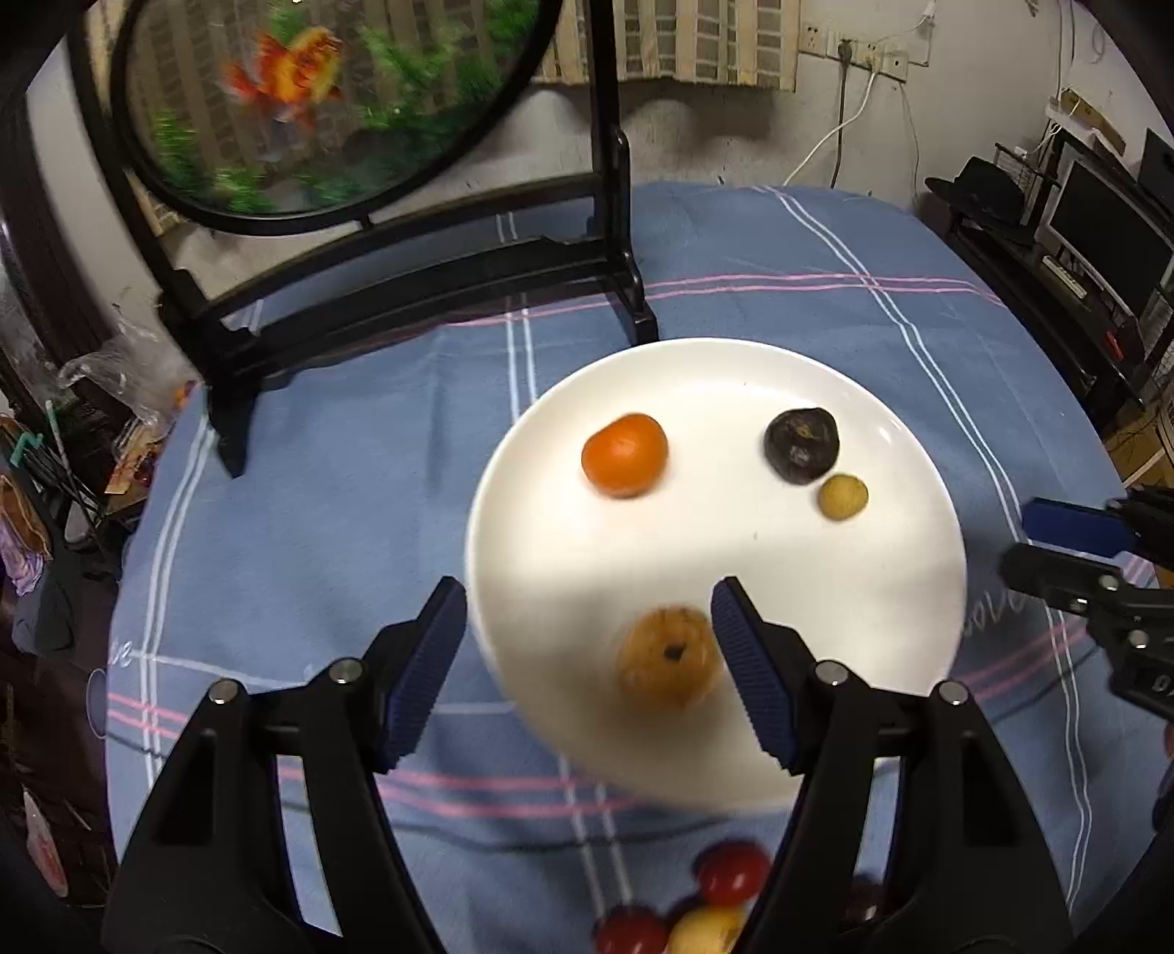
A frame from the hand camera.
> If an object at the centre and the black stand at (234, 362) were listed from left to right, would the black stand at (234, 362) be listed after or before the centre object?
before
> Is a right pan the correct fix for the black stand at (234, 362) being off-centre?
no
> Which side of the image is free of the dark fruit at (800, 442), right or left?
left
